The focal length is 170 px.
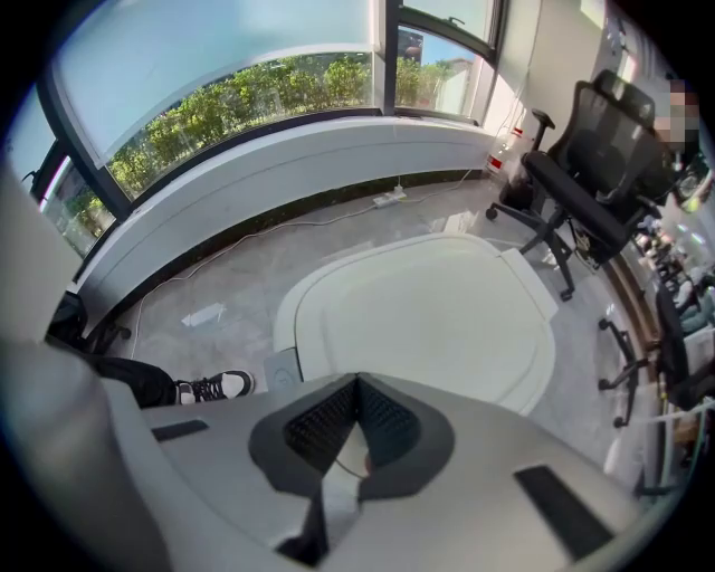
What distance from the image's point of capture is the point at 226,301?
1.962 ft

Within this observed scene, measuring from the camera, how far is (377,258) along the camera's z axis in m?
0.158

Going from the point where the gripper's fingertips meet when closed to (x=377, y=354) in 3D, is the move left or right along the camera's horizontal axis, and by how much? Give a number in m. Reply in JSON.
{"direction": "right", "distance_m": 0.022}

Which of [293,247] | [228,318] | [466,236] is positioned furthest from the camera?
[293,247]

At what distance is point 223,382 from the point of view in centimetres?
40.5

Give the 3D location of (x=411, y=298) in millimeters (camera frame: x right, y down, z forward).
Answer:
(46, 9, 144)

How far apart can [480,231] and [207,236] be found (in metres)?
1.394

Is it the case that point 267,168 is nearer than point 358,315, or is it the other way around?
point 358,315

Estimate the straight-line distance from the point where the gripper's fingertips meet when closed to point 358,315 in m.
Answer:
0.045

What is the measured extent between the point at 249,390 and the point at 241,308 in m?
0.307

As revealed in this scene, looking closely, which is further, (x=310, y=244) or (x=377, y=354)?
(x=310, y=244)

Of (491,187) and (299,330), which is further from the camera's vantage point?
(491,187)

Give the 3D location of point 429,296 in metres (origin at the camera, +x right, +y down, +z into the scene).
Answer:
(0.063, 0.007, 0.144)

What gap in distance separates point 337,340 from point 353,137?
841mm

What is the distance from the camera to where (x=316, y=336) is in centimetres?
13.4

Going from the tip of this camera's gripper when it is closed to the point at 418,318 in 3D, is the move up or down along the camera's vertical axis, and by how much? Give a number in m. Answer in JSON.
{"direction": "up", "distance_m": 0.027}

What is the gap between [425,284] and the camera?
148 millimetres

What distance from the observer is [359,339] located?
0.434 ft

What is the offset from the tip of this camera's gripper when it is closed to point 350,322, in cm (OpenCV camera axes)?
(0.0, -2.5, 3.1)

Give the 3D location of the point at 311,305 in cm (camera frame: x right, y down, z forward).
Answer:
(-4.2, 1.5, 14.4)

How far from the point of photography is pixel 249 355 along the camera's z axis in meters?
0.497

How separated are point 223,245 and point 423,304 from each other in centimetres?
99.4

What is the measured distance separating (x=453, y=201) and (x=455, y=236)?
0.962 meters

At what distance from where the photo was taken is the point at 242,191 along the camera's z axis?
1.935ft

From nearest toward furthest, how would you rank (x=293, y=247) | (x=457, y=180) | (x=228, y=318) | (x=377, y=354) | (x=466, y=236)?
1. (x=377, y=354)
2. (x=466, y=236)
3. (x=228, y=318)
4. (x=293, y=247)
5. (x=457, y=180)

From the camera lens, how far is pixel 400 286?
0.482 ft

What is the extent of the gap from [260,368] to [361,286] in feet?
1.748
